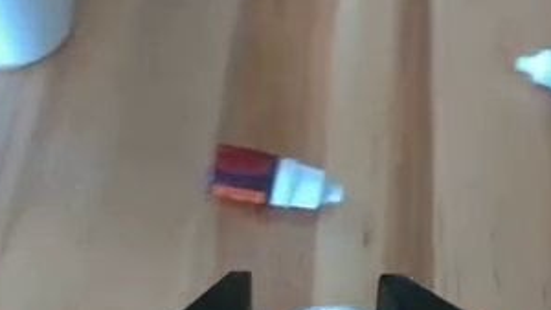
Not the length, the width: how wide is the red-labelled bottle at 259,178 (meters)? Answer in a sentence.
The red-labelled bottle at 259,178 has a width of 0.018 meters.

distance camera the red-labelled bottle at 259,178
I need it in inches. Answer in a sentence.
The distance from the camera to the red-labelled bottle at 259,178 is 8.4 inches.

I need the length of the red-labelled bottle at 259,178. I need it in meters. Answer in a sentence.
The span of the red-labelled bottle at 259,178 along its longest direction is 0.049 meters.

